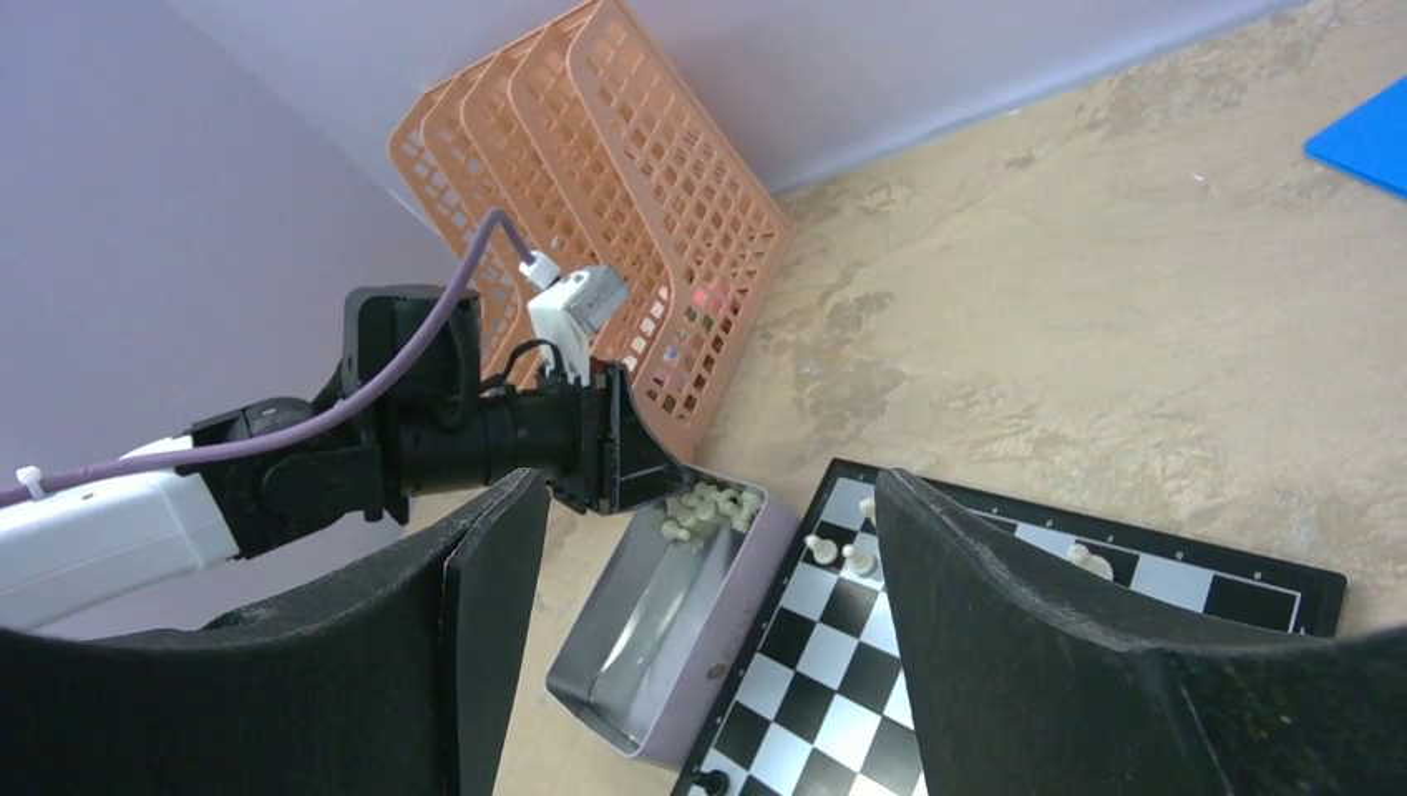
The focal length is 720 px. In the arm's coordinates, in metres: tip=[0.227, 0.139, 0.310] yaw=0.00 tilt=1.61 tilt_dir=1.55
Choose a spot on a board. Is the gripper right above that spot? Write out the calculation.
Board: pixel (808, 728)
Going straight down, the gripper lands at: (1083, 789)
Offset right in the image ~ -0.134 m
Offset up in the image ~ 0.048 m
Image right, in the arm's axes = (cos(yaw), sin(yaw)) = (cos(0.00), sin(0.00)) = (1.000, 0.000)
Image up, in the arm's axes = (-sin(yaw), cos(yaw)) = (0.000, 1.000)
Move = offset right * image right + offset up * image up = -0.134 * (1.000, 0.000) + 0.048 * (0.000, 1.000) = (-0.134, 0.048) m
Goal = tip + move = (0.227, 0.139) + (-0.134, 0.048) = (0.093, 0.187) m
Length of the move = sqrt((-0.134)**2 + 0.048**2) = 0.142 m
Lined up (within 0.02 m)? 0.142 >= 0.02, so no
